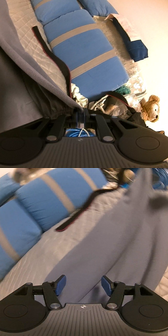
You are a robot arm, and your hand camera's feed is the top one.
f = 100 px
The camera's distance to the teddy bear at (151, 108) is greater than its distance to the spot at pixel (135, 107) by 11 cm.
Comparing how far the spot at pixel (98, 121) and the spot at pixel (49, 16) are from the camera, the nearer is the spot at pixel (98, 121).
Relative to the camera, the spot at pixel (82, 68) sits at a depth of 51 cm.
The scene depth at the spot at pixel (19, 24) is 33 cm.
The straight-line distance between the teddy bear at (151, 108) and the spot at pixel (98, 121) is 77 cm.
The camera sees the spot at pixel (100, 34) at a depth of 53 cm.
